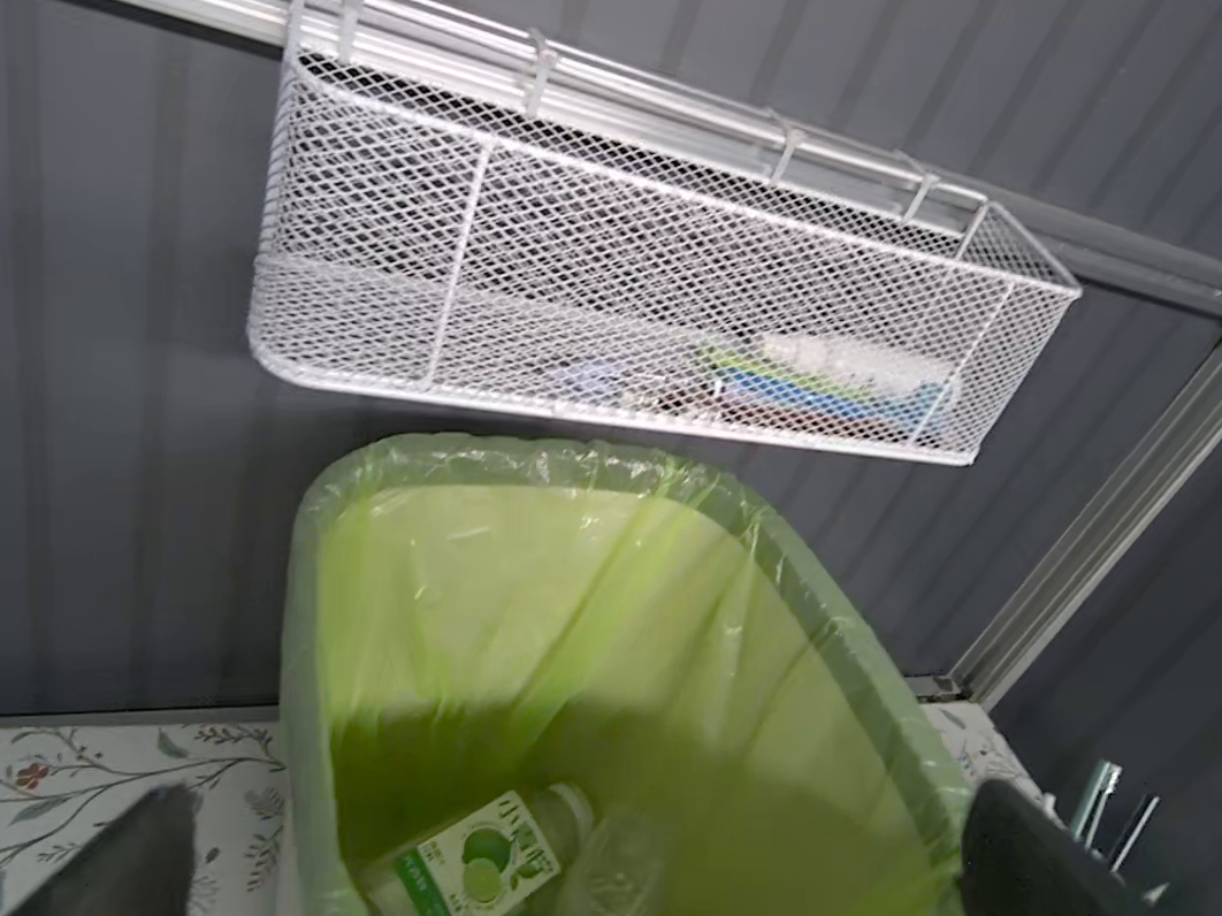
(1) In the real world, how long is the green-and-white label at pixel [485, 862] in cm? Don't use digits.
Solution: Seven centimetres
